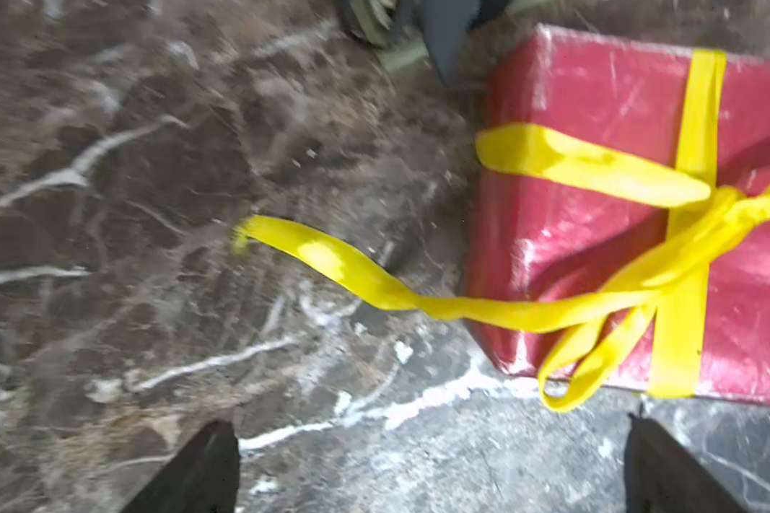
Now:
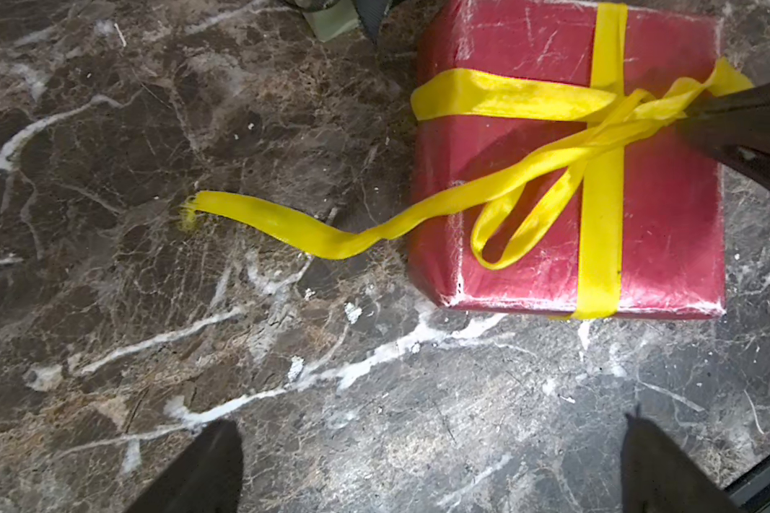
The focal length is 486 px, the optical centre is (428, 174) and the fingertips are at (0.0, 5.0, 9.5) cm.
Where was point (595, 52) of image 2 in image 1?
[686, 105]
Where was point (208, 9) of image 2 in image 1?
[276, 31]
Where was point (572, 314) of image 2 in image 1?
[643, 393]
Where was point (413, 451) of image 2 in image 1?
[457, 501]
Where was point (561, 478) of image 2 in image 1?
out of view
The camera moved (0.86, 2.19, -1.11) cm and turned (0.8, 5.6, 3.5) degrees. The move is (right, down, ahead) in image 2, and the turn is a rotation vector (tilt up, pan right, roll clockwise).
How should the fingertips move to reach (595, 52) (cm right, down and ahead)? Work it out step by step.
In image 1: (686, 105)
Lens distortion: small, but non-square pixels can throw off triangulation
Estimated depth ≈ 21.5 cm
Right of the camera ≈ 7.4 cm
Down from the camera ≈ -5.1 cm
Offset = (right, down, depth) - fingertips = (7.4, -5.1, 21.5) - (0.0, 5.0, 9.5) = (7.4, -10.1, 12.0) cm
Would the fingertips close on that exact spot? no
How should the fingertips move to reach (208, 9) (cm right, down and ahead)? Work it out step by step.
In image 1: (276, 31)
Lens distortion: small
With the camera's turn undone = (276, 31) rotated by (-0.8, -5.6, -3.5) degrees = (214, 44)
Parallax in y = 44 - 9 = 35 px
Pixels from centre = 44 - 174 = -130 px
Depth = (focal length · move down - pixels from centre · move ahead) / parallax = (486 · 2.19 - (-130) · (-1.11)) / 35 = (1064.34 - 144.3) / 35 = 920.04 / 35 = 26.3 cm
Right of the camera ≈ -11.9 cm
Down from the camera ≈ -8.4 cm
Offset = (right, down, depth) - fingertips = (-11.9, -8.4, 26.3) - (0.0, 5.0, 9.5) = (-11.9, -13.4, 16.8) cm
Would the fingertips close on that exact spot? no
